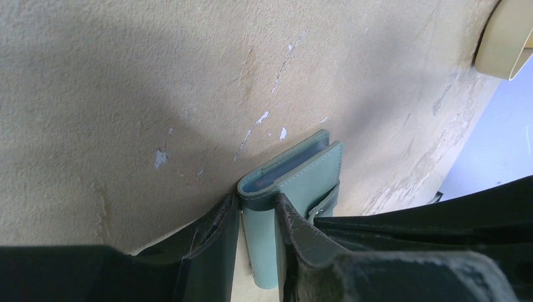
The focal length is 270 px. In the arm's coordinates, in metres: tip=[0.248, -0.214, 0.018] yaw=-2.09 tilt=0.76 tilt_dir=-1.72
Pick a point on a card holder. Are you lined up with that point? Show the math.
Card holder: at (300, 173)
Spot straight below the gripper: (256, 199)
Offset right in the picture ≈ 0.028 m
Offset up in the picture ≈ 0.008 m
Picture right, in the arm's axes = (cos(yaw), sin(yaw)) = (cos(-2.09), sin(-2.09)) = (-0.496, -0.868)
Picture up, in the arm's axes = (-sin(yaw), cos(yaw)) = (0.868, -0.496)
Move = offset right · picture right + offset up · picture up = 0.028 · (-0.496, -0.868) + 0.008 · (0.868, -0.496) = (-0.007, -0.028) m
Goal = tip + move = (0.248, -0.214) + (-0.007, -0.028) = (0.241, -0.242) m
Length of the move = √((-0.007)² + (-0.028)²) = 0.029 m
Lined up (within 0.02 m)? 0.029 ≥ 0.02, so no
